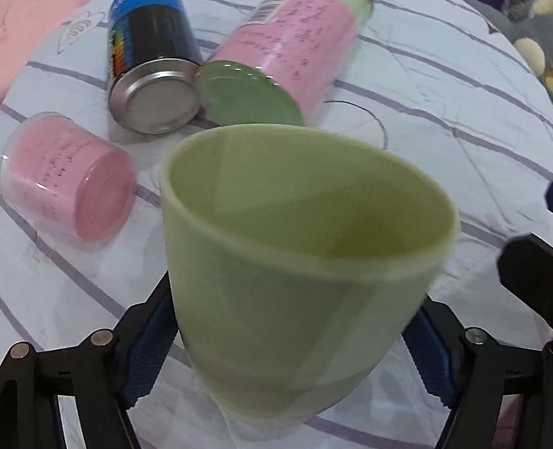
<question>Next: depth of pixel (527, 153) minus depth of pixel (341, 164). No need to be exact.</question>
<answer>7 centimeters</answer>
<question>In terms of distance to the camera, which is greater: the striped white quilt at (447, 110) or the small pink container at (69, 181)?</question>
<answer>The striped white quilt</answer>
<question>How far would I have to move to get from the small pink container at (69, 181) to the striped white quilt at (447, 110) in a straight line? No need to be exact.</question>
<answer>24 centimeters</answer>
